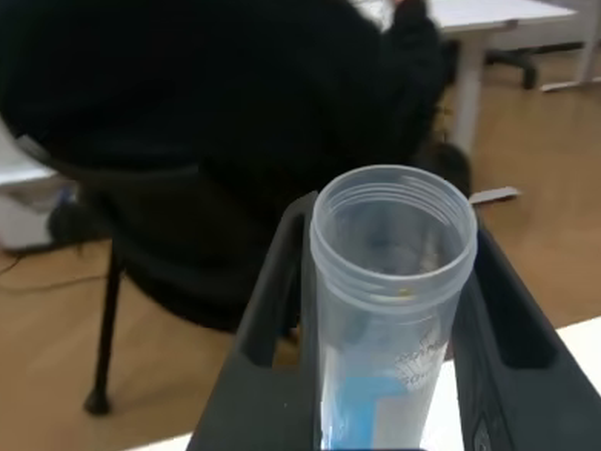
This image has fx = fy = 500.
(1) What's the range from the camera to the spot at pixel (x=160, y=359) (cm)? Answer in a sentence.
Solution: The camera is separated from the spot at pixel (x=160, y=359) by 137.0 centimeters.
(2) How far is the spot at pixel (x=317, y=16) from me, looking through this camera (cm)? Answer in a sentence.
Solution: From where the picture was taken, the spot at pixel (x=317, y=16) is about 54.3 centimeters away.
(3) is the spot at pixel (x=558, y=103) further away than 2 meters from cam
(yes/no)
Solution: Yes
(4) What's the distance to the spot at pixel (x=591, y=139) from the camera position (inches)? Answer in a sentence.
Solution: From the lens, the spot at pixel (x=591, y=139) is about 90.0 inches away.
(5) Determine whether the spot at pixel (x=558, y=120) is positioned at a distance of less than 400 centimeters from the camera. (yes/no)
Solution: Yes
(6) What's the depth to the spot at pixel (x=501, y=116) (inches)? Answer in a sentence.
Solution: Measured from the camera, the spot at pixel (x=501, y=116) is 101.2 inches away.
